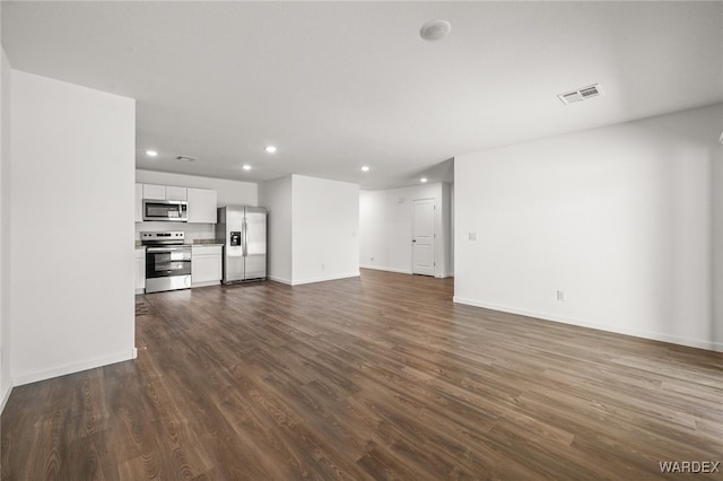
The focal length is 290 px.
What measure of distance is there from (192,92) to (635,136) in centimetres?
498

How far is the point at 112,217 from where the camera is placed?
110 inches

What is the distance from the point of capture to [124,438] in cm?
180

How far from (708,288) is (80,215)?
6.34m

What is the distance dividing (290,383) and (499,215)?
3928 mm

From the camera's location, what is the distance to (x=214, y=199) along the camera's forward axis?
277 inches

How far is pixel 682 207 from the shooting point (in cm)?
328

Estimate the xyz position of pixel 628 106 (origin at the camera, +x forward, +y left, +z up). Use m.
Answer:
(3.13, -2.85, 1.43)

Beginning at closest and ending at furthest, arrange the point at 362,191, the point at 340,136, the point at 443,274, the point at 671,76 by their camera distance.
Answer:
1. the point at 671,76
2. the point at 340,136
3. the point at 443,274
4. the point at 362,191

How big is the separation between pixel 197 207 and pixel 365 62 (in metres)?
5.92

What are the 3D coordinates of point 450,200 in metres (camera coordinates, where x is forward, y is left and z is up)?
(8.38, -2.53, 1.15)

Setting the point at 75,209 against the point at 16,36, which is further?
the point at 75,209

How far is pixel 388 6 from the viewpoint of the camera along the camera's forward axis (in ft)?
5.63

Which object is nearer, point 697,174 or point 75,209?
point 75,209

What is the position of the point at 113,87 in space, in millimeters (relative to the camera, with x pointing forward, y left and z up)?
(2691, 2275, 1405)

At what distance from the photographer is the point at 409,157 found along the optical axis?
530cm

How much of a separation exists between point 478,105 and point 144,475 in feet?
12.7

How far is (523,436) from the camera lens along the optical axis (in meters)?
1.81

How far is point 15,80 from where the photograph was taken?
2424 millimetres

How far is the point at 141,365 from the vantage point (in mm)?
2779

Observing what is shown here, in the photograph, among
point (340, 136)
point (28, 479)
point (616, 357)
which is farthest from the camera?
point (340, 136)

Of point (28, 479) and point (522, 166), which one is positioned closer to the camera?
point (28, 479)

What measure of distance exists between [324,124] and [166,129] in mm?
2084
